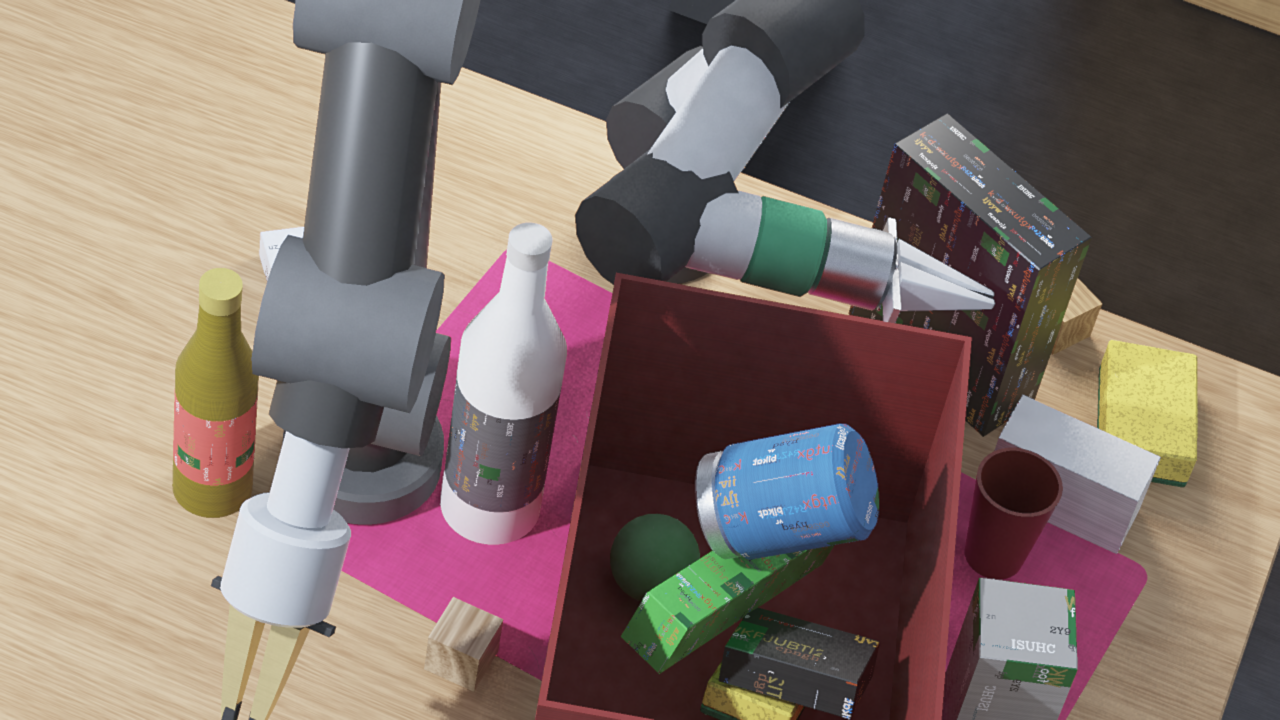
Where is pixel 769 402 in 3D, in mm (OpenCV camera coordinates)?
(96, 32, 2363)

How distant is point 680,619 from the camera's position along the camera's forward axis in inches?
84.86

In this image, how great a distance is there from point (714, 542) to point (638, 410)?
0.758ft

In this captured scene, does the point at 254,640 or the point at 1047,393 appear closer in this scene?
the point at 254,640

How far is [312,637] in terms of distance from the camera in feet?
7.593

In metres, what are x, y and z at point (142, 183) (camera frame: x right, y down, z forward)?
(-0.404, -0.143, 2.579)

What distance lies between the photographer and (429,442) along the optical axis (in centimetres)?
239.9

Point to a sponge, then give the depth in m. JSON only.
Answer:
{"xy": [1151, 405], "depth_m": 2.515}

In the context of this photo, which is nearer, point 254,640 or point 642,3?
point 254,640

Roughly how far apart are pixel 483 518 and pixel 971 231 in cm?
42.8

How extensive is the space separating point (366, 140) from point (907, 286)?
53.9cm

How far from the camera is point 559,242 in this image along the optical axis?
2.596 m

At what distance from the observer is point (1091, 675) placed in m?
2.381

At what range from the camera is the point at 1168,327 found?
3759mm

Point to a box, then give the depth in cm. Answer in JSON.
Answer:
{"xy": [799, 662], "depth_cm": 219.9}

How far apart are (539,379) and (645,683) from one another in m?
0.245

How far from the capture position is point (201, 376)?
2.259m

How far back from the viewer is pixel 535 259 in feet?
7.150

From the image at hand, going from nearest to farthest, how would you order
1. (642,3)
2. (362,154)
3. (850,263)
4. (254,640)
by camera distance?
(362,154) → (254,640) → (850,263) → (642,3)
